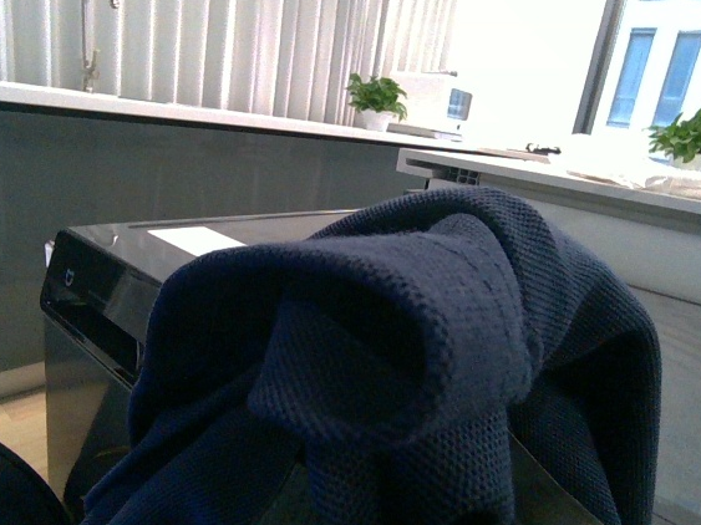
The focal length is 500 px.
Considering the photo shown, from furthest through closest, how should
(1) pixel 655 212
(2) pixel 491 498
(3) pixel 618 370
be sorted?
(1) pixel 655 212, (3) pixel 618 370, (2) pixel 491 498

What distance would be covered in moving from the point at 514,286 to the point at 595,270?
23 millimetres

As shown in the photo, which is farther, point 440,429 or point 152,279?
point 152,279

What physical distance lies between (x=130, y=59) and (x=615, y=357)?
6.176 ft

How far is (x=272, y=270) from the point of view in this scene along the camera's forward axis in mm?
74

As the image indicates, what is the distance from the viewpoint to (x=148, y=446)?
95 mm

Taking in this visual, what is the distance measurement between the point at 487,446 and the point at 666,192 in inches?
26.99

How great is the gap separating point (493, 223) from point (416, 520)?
0.141 feet

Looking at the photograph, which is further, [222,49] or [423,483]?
[222,49]

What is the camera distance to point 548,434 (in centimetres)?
9.5

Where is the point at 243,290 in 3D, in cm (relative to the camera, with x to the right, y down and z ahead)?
(-1.8, 0.5, 8.2)

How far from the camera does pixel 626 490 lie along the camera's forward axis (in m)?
0.098

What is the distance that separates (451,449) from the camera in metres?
0.062

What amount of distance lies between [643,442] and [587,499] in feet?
0.053

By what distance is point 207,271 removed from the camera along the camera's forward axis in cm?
7.9

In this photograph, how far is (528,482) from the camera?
2.64 inches

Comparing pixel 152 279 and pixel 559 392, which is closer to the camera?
pixel 559 392

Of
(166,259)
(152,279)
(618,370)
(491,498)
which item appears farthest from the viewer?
(166,259)

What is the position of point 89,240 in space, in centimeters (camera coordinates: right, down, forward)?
(-23.6, -2.0, 44.0)

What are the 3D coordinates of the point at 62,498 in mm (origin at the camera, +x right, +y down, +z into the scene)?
(-315, 259, 533)

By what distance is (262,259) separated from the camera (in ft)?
0.234

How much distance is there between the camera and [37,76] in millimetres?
1453

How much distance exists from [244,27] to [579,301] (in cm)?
217.9
